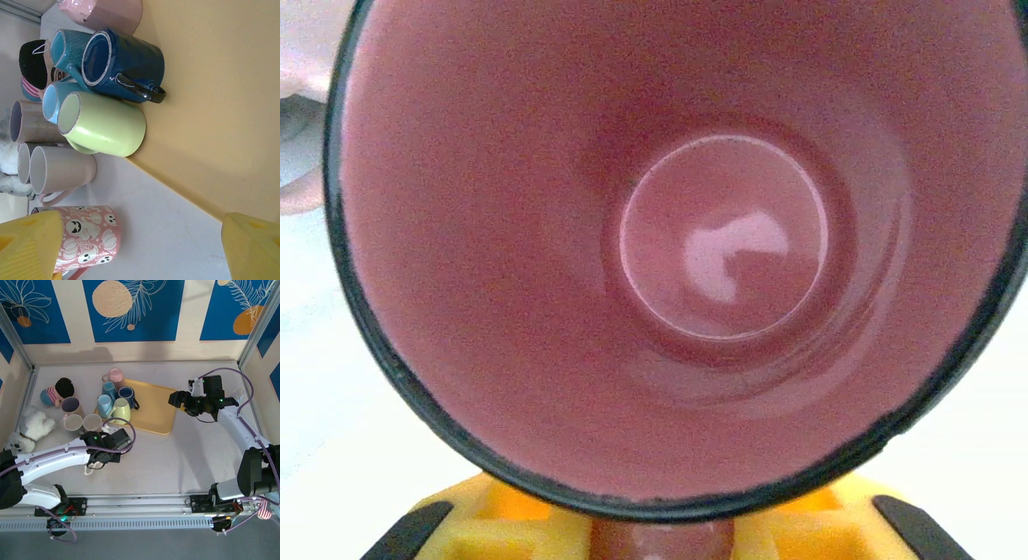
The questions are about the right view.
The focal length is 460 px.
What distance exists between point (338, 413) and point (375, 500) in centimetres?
4.1

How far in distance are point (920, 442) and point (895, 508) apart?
14.3 cm

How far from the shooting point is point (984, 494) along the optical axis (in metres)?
0.177

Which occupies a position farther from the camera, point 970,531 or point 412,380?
point 970,531

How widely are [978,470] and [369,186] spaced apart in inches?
8.64

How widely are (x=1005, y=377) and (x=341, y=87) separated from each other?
219 mm

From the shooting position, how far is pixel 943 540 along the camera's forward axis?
0.056m

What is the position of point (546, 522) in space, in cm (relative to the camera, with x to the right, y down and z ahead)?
(-1.4, 3.1, 5.8)

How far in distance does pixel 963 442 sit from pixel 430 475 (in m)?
0.218

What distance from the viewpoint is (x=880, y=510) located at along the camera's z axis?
0.196 ft

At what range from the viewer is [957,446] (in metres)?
0.178

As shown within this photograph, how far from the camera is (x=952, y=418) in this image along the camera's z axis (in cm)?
17.7

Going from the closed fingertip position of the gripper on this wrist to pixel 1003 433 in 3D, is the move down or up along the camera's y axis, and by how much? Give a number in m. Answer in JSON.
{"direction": "down", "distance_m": 0.025}

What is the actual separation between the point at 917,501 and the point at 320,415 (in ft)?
0.828

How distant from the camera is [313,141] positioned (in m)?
0.193

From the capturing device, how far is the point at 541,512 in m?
0.062

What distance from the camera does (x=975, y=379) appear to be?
176 mm

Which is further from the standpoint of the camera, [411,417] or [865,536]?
[411,417]

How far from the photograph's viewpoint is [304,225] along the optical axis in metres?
0.196

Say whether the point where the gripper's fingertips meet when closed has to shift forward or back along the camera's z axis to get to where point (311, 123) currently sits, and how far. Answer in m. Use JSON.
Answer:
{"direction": "forward", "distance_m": 0.099}

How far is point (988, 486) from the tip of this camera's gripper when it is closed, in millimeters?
160

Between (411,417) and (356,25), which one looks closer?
(356,25)

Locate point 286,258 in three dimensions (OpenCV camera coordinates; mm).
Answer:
(-160, -9, 198)

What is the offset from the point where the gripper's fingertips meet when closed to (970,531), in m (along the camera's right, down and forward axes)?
(0.122, 0.064, 0.085)

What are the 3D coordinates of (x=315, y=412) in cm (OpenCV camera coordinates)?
(-14.8, 5.8, 19.9)
